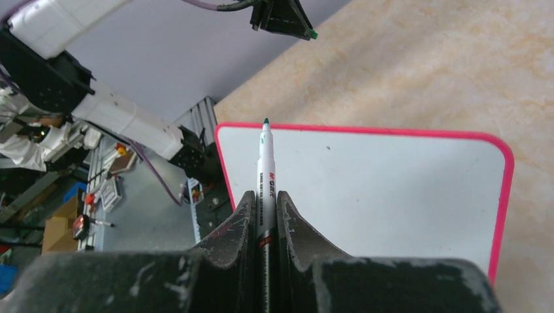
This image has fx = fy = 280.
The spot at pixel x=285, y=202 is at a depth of 118 mm.
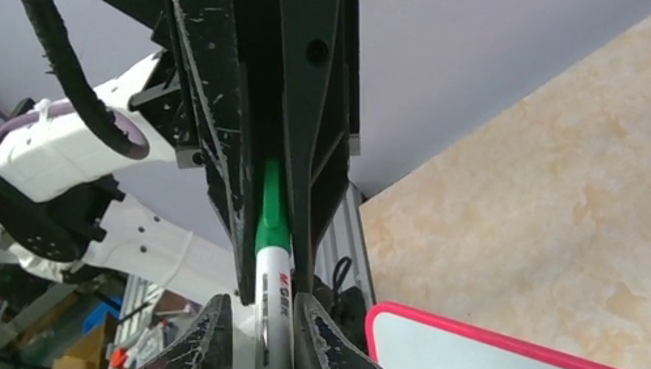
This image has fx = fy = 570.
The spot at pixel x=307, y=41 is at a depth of 190 mm.
